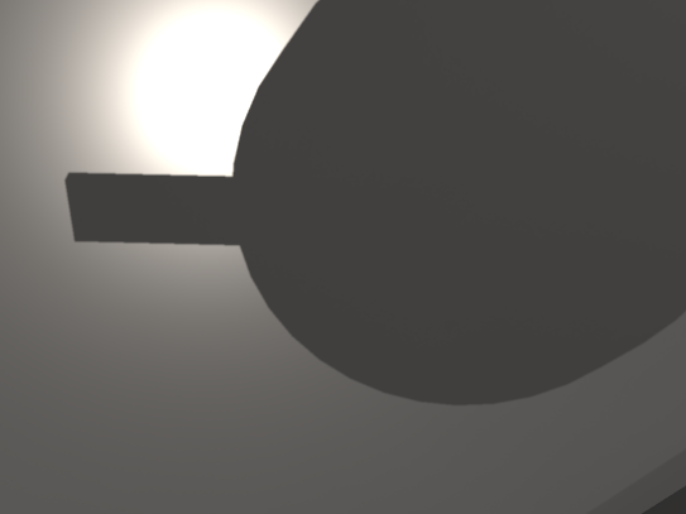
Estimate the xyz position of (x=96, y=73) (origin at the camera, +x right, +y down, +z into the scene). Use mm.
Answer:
(-45, -33, 131)

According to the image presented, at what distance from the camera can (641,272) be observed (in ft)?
0.482

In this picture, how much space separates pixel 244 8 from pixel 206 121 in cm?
2.2

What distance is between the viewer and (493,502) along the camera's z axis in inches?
6.77

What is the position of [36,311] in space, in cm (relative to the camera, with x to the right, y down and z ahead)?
(-6.4, 1.1, 15.1)

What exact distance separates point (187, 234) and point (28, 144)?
3.4 centimetres

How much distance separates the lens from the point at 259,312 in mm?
151

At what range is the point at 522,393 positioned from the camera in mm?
159

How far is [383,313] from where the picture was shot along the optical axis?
0.496 feet

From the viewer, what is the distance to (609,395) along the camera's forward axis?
159mm

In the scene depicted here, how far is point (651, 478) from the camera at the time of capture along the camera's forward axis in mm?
168

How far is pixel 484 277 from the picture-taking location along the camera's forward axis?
148 mm
